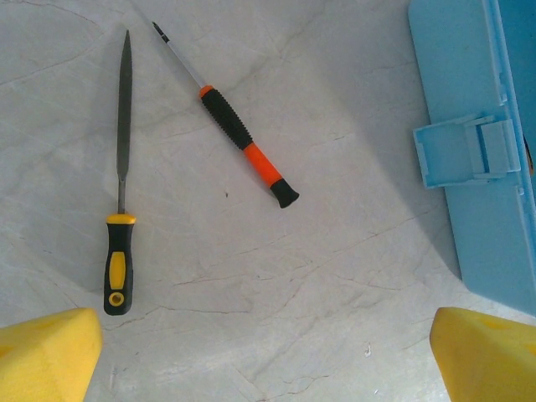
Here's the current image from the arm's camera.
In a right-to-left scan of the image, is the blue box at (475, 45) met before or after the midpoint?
Before
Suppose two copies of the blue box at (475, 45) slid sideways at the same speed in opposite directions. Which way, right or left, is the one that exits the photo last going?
Left
